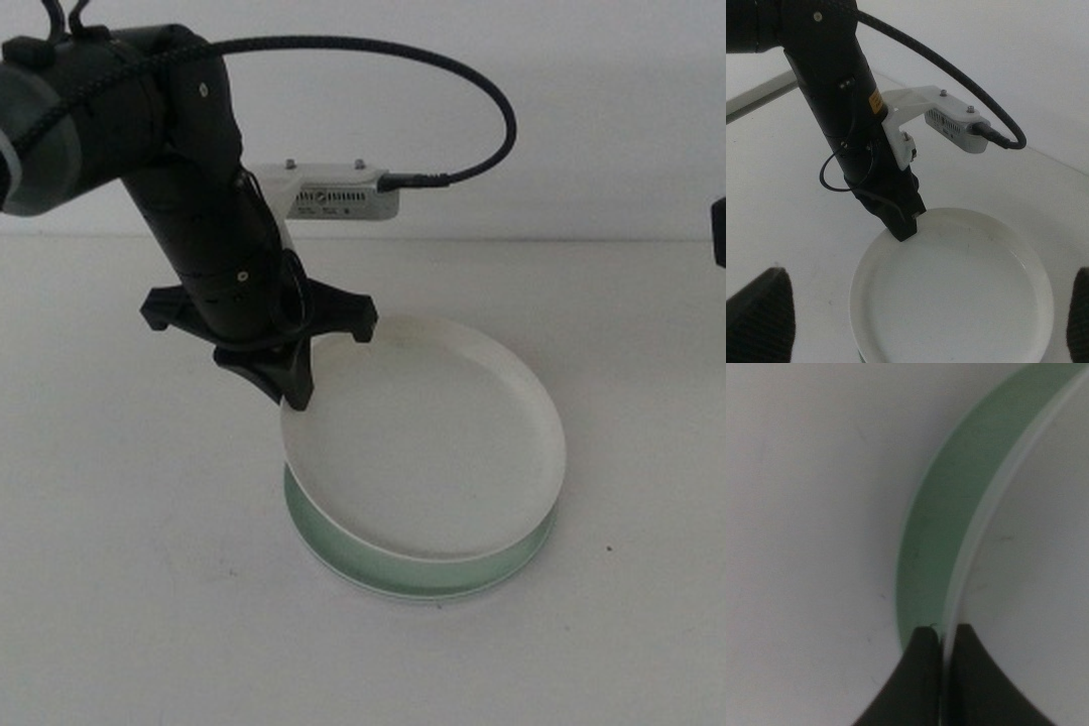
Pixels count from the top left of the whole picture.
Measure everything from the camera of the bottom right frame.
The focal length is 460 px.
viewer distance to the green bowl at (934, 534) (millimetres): 183
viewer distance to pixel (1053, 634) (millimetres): 131
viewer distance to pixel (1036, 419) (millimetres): 169
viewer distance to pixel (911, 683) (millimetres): 88
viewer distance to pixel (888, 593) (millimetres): 192
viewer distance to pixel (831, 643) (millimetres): 192
